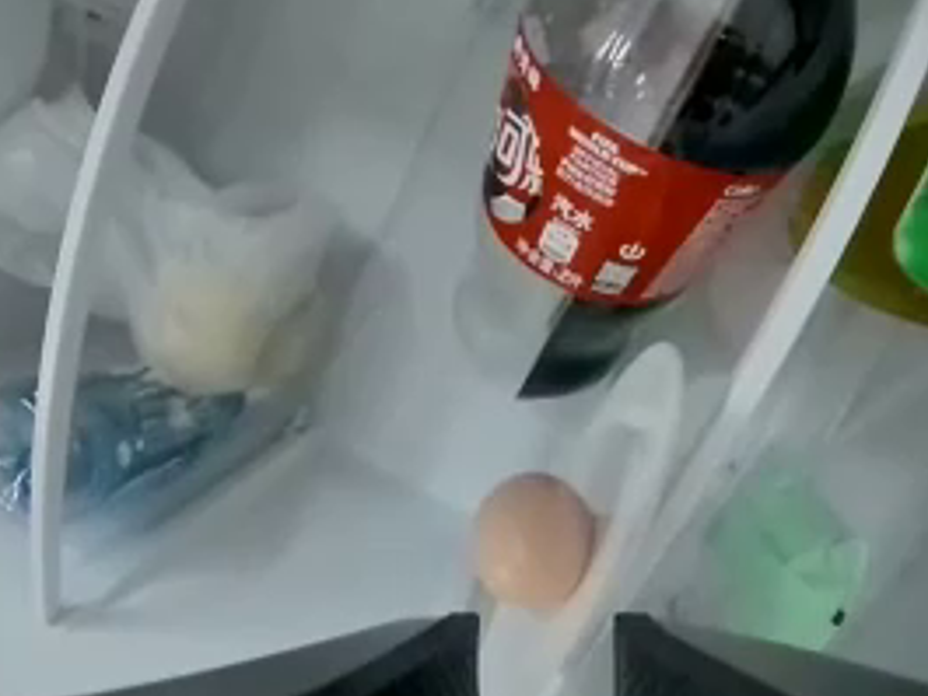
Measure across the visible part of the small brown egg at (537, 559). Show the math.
Real span ≈ 4.3 cm
Edges: (537, 473), (537, 610)
Span in pixels = 610 - 473 = 137 px
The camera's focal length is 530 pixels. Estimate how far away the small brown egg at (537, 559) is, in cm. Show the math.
Depth = focal length * real span / span in pixels = 530 * 4.3 / 137 = 16.6 cm
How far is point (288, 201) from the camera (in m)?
0.291
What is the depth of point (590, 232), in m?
0.170
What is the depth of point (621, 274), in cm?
18.6
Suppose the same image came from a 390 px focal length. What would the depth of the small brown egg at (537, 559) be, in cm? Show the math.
Depth = focal length * real span / span in pixels = 390 * 4.3 / 137 = 12.2 cm
